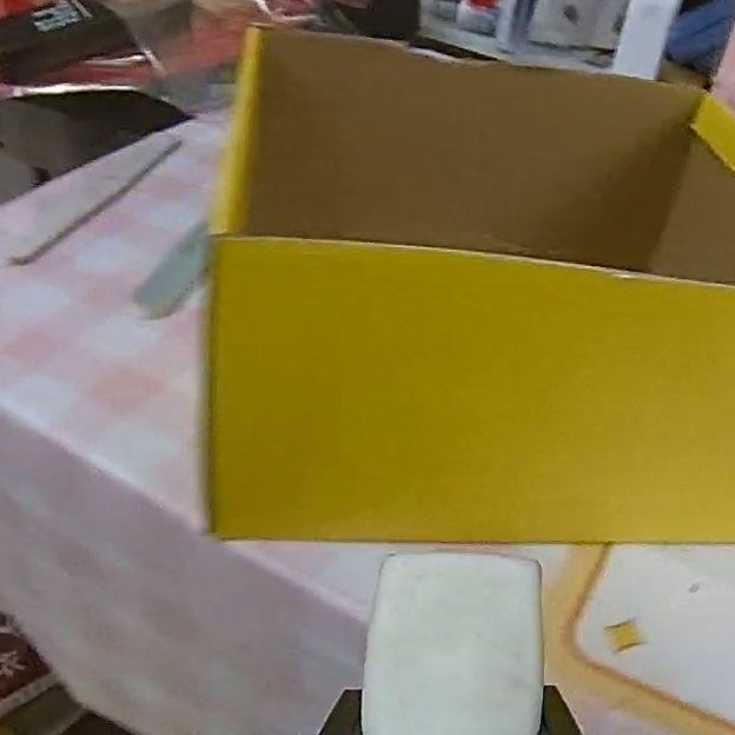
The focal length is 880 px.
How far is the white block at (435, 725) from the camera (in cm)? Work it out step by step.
True size: about 2.6 cm
Edge pixels: (362, 723), (538, 730)
Size in pixels = sqrt((538 - 362)^2 + (730 - 723)^2) = 176 px
Distance from the camera = focal length * true size / size in pixels = 880 * 2.6 / 176 = 13.0 cm
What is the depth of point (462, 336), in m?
0.251
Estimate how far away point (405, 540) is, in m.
0.312
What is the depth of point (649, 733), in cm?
27.6
